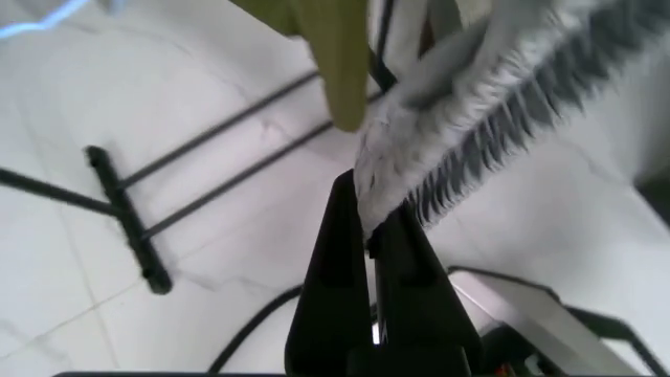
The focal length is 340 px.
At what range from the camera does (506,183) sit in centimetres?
82.6

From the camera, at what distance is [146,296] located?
75.7 centimetres

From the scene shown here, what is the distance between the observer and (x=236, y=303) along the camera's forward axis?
75.2cm

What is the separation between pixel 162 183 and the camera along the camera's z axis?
0.828 m

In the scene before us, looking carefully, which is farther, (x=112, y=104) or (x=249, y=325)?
(x=112, y=104)

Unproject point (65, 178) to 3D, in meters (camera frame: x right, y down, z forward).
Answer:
(-0.660, -0.028, 0.834)

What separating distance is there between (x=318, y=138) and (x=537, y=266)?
1.939 ft

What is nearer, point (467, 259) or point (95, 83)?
point (467, 259)

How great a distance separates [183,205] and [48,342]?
0.398m

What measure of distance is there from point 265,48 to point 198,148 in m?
0.332

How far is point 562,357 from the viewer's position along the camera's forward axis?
1.478 feet

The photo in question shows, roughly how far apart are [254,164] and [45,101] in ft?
1.954

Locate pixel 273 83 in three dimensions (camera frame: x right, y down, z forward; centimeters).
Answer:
(-15.6, -28.2, 90.3)

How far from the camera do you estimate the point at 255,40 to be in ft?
3.095

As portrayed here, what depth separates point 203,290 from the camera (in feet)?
2.493

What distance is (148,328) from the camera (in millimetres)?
737

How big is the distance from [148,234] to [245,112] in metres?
0.373

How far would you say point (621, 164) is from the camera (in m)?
0.835

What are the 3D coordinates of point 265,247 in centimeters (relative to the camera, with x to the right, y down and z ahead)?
(-15.6, 13.4, 78.8)

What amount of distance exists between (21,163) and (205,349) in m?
0.660
